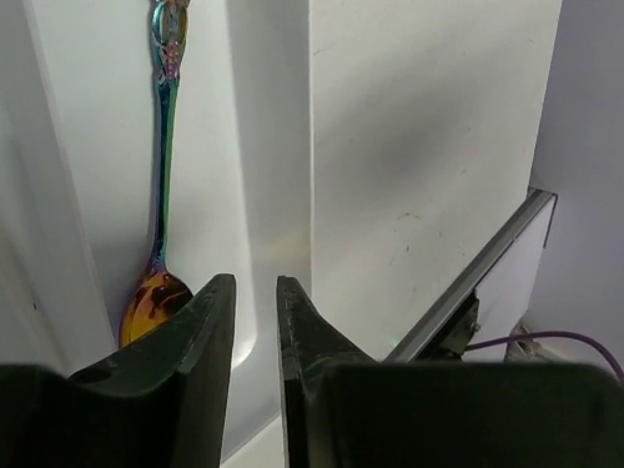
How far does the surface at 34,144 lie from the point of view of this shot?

I'd say 14.3 cm.

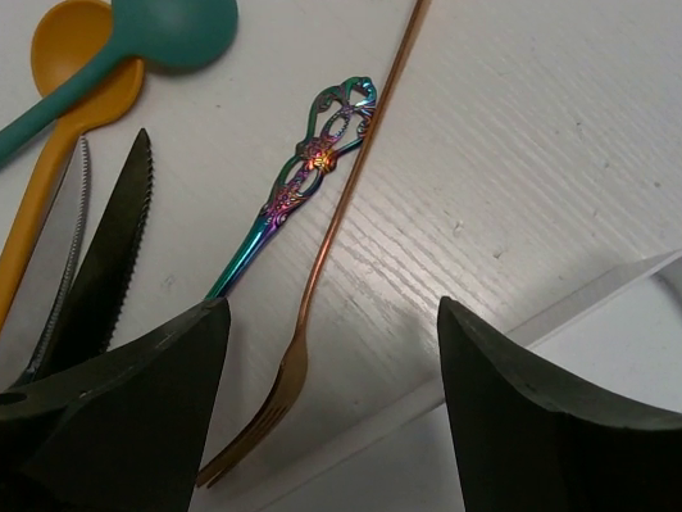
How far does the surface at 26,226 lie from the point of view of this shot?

I'd say 18.1 cm.

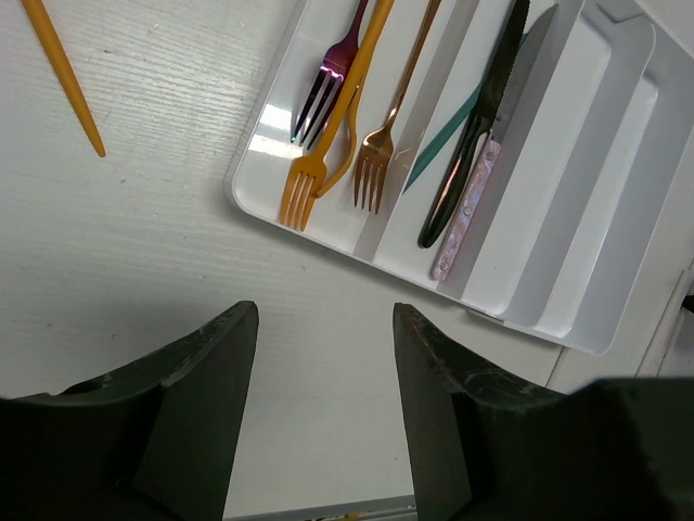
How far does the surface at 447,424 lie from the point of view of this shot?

I'd say 7.4 cm.

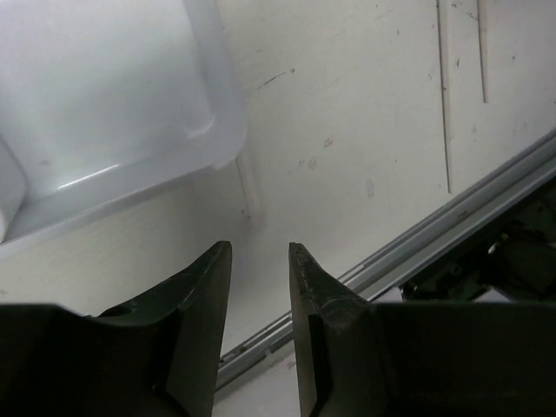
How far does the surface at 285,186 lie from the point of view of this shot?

I'd say 20.5 cm.

